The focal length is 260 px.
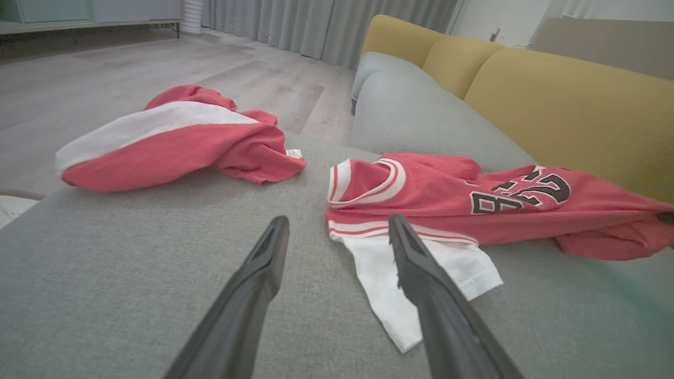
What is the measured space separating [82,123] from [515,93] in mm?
1771

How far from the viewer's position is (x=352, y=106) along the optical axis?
1.892 metres

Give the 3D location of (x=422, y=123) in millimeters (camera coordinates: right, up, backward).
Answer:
(248, 227, -748)

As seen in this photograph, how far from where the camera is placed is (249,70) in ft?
6.850

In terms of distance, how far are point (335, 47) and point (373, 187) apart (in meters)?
3.673

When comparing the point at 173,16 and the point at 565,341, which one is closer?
the point at 565,341

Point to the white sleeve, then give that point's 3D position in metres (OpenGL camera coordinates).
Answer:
(385, 284), at (0.041, -0.071, -0.218)

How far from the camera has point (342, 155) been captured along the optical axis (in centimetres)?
41.1

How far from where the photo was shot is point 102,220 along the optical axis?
0.212 meters

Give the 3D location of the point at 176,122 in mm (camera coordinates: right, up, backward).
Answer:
(-154, 75, -244)

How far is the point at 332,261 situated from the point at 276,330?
0.074 meters

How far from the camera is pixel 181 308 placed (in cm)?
17.2

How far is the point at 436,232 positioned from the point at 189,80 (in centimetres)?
183.2

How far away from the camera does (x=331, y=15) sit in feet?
10.320

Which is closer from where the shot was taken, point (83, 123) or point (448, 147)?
point (448, 147)

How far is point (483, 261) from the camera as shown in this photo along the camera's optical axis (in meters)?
0.231

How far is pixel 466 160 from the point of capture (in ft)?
1.242
